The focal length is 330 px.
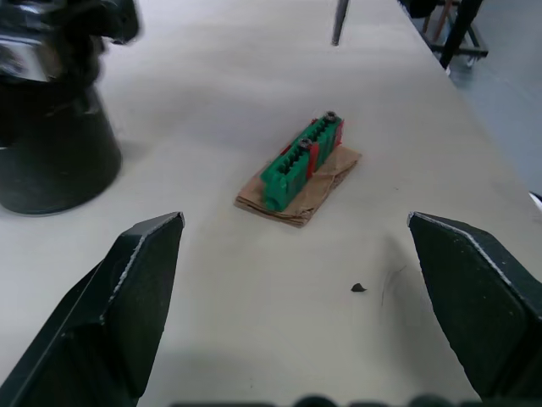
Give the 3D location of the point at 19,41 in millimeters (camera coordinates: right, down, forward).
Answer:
(-56, -36, 74)

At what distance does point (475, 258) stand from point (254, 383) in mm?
59

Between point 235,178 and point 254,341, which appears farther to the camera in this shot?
point 235,178

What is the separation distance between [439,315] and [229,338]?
5.5 centimetres

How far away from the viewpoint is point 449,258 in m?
0.080

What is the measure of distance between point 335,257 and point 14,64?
10.0 cm

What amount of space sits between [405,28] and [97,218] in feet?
0.828

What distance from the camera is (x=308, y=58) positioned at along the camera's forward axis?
20.9cm

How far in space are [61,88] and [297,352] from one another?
97 mm

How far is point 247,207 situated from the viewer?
0.122 metres

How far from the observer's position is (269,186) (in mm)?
113

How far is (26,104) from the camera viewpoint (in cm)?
8.9

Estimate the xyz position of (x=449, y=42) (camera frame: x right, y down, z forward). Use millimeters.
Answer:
(427, -382, 787)

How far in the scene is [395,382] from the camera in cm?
8.2

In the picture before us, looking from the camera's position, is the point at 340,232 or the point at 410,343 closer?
the point at 410,343

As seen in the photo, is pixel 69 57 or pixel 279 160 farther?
pixel 279 160

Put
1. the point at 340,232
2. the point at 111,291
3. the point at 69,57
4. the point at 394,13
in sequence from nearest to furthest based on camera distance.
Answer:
the point at 111,291 → the point at 69,57 → the point at 340,232 → the point at 394,13

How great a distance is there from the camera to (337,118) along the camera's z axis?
135 mm

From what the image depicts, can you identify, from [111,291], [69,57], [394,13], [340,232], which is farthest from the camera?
[394,13]

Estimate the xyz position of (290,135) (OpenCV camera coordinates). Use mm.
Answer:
(9, -31, 154)

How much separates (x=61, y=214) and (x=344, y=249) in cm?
10.1

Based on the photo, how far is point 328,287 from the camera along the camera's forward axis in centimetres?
10.1

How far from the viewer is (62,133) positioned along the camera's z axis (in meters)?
0.101
